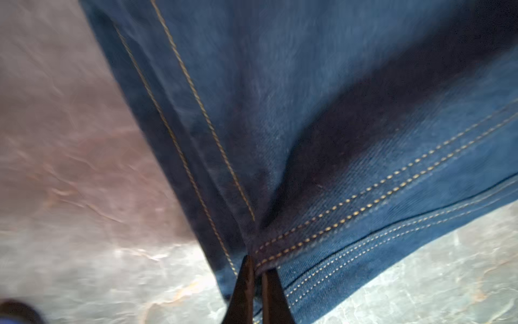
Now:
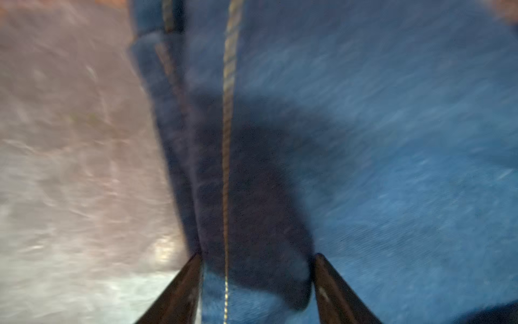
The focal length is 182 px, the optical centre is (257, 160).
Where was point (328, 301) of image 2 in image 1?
on the gripper
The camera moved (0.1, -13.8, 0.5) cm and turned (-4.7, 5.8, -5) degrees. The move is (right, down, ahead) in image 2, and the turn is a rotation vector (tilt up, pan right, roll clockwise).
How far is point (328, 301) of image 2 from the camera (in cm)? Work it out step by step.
Same point in image 1: it moves with the camera, so can't triangulate
Estimated depth ≈ 7.6 cm
